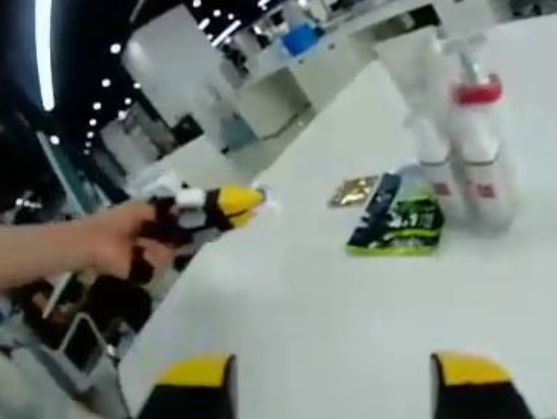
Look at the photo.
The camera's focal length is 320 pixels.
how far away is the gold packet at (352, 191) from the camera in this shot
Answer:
45.1cm
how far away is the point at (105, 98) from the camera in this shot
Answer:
469.3cm
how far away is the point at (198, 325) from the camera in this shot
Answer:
44.6cm
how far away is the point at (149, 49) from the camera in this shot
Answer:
390.1cm
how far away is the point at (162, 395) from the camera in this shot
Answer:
8.1cm
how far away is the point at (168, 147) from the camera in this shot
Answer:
513.9cm
